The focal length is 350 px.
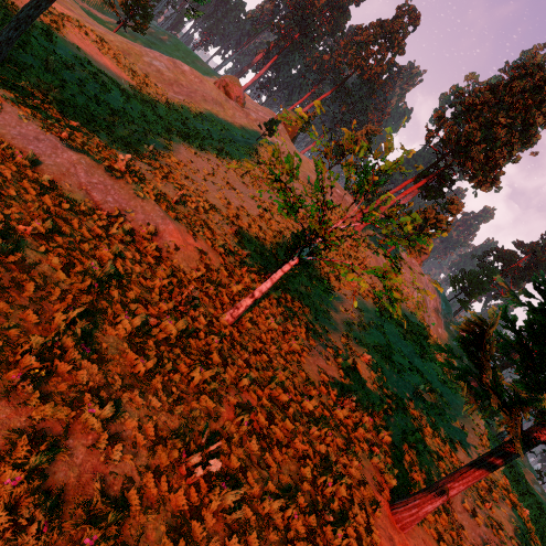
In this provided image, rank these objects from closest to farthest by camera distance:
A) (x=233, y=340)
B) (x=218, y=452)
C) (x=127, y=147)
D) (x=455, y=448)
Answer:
(x=218, y=452)
(x=233, y=340)
(x=455, y=448)
(x=127, y=147)

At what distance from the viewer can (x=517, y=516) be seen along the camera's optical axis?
13.0 metres

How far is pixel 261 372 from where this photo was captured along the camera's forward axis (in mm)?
10169

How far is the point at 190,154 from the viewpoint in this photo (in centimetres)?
2423

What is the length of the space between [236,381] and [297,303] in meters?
8.49

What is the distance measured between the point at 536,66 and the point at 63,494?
159 ft

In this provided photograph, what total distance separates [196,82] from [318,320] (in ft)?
111

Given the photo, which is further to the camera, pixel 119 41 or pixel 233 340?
pixel 119 41

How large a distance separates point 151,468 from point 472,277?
6126 centimetres

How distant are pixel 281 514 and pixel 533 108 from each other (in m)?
39.6

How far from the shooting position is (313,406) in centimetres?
1044

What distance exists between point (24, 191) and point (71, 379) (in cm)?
645

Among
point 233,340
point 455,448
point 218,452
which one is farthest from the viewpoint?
point 455,448

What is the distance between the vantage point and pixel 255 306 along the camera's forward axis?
13454 mm

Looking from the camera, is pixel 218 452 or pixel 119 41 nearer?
pixel 218 452

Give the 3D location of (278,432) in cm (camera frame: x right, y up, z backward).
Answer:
(14, -373, -827)

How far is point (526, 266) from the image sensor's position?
207 feet

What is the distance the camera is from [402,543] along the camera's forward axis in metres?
8.62

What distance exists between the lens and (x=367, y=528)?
7.93 meters

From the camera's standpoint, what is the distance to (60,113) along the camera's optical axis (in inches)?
681

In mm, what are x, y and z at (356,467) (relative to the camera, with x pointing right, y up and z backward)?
(2248, -5170, -9365)

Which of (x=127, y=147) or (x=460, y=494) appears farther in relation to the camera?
(x=127, y=147)

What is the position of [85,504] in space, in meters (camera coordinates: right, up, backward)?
(-2.48, -3.08, -4.83)
